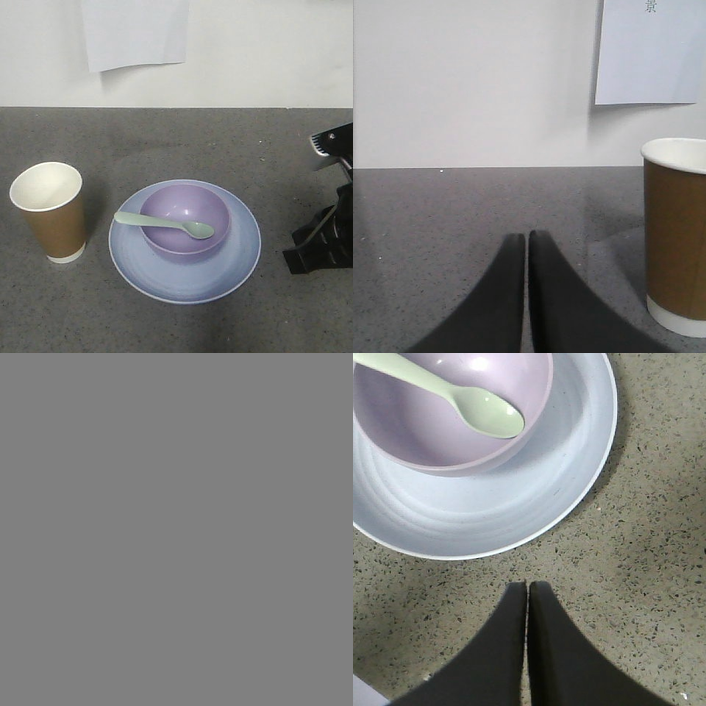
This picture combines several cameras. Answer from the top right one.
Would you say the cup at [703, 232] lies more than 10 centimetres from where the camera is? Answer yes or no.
yes
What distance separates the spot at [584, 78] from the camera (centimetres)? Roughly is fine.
I'd say 63 centimetres.
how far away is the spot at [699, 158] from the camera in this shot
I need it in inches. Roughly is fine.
Roughly 12 inches from the viewpoint.
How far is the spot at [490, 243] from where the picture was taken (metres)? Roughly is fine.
I'd say 0.40 metres.
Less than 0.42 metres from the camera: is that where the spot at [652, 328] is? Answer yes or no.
yes
